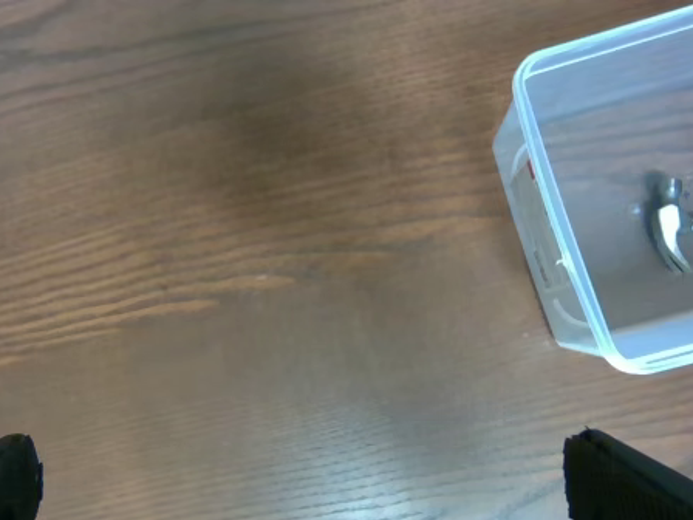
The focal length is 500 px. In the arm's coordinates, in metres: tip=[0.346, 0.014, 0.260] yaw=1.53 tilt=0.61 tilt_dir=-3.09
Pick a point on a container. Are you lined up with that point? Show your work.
Container: pixel (675, 95)
Spot straight below the gripper: (343, 383)
Error right in the image ≈ 0.248 m
Error up in the image ≈ 0.213 m
Image right, in the arm's axes = (cos(yaw), sin(yaw)) = (cos(1.53), sin(1.53)) = (0.041, 0.999)
Image up, in the arm's axes = (-sin(yaw), cos(yaw)) = (-0.999, 0.041)
Move = error right * image right + error up * image up = 0.248 * (0.041, 0.999) + 0.213 * (-0.999, 0.041) = (-0.203, 0.256) m
Goal = tip + move = (0.346, 0.014) + (-0.203, 0.256) = (0.143, 0.270) m
Length of the move = sqrt((-0.203)^2 + 0.256^2) = 0.327 m
Lined up (within 0.02 m)? 0.327 >= 0.02, so no
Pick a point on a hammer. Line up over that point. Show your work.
Hammer: pixel (670, 222)
Spot straight below the gripper: (343, 383)
Error right in the image ≈ 0.235 m
Error up in the image ≈ 0.116 m
Image right, in the arm's axes = (cos(yaw), sin(yaw)) = (cos(1.53), sin(1.53)) = (0.041, 0.999)
Image up, in the arm's axes = (-sin(yaw), cos(yaw)) = (-0.999, 0.041)
Move = error right * image right + error up * image up = 0.235 * (0.041, 0.999) + 0.116 * (-0.999, 0.041) = (-0.106, 0.240) m
Goal = tip + move = (0.346, 0.014) + (-0.106, 0.240) = (0.240, 0.254) m
Length of the move = sqrt((-0.106)^2 + 0.240^2) = 0.262 m
Lined up before the move (within 0.02 m)? 0.262 >= 0.02, so no
